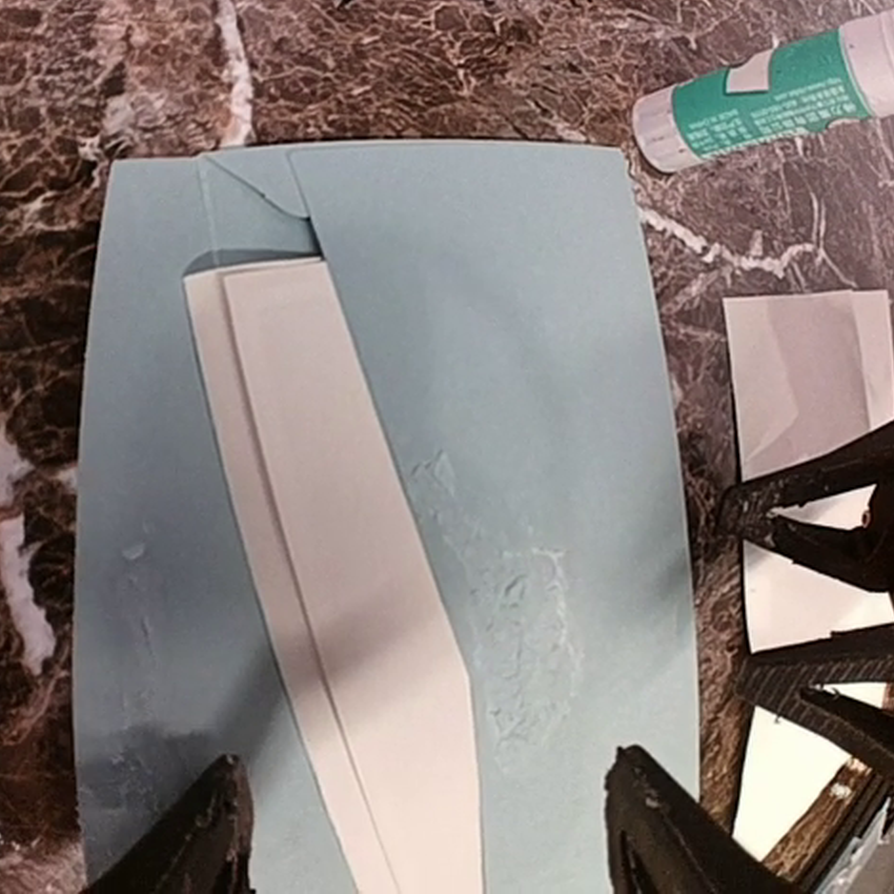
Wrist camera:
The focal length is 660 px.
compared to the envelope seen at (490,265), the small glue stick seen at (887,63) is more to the right in this shot.
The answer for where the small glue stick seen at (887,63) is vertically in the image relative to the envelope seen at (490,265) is up.
